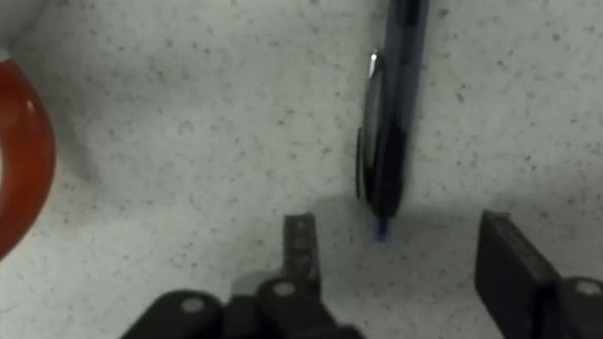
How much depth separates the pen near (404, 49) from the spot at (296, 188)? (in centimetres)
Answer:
2.5 cm
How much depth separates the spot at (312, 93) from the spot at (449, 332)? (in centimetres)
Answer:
4.0 cm
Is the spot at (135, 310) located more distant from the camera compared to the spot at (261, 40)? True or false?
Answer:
true
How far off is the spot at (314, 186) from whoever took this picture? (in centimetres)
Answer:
18.7 cm
